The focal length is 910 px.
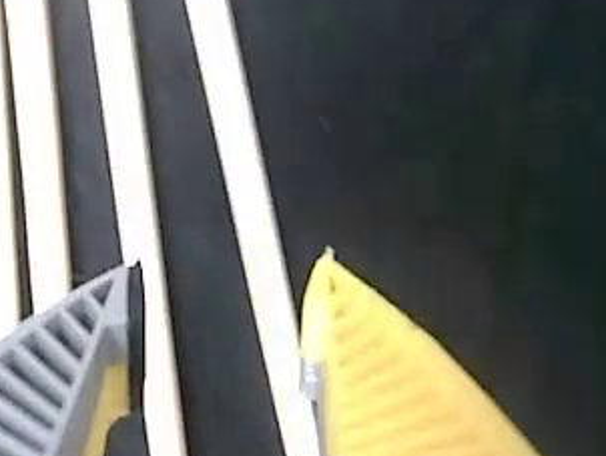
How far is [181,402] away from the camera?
14.5 cm

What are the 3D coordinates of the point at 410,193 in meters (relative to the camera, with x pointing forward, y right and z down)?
(0.137, 0.016, -0.005)

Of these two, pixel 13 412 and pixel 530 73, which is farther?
pixel 530 73

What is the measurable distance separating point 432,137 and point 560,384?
0.043m

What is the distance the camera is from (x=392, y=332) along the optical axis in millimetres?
120

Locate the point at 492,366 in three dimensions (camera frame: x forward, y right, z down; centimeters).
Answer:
(14.5, 2.8, 2.1)

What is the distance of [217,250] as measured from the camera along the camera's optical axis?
13.8 centimetres

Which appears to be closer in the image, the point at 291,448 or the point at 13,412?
the point at 13,412

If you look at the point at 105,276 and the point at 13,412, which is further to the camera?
the point at 105,276

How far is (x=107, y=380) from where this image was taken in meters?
0.116

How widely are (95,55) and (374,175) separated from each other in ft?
0.147

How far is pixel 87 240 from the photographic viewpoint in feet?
0.453

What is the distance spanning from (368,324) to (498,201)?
0.031 meters

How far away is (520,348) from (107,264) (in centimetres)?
6.4

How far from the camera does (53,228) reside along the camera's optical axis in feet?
0.451

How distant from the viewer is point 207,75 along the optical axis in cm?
13.1

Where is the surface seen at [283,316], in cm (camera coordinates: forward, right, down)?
(14.1, -0.3, 1.3)

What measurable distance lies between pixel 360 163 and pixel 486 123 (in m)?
0.019

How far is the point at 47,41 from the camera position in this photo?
13.0cm

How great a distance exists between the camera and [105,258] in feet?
0.455

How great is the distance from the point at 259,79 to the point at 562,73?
0.139ft
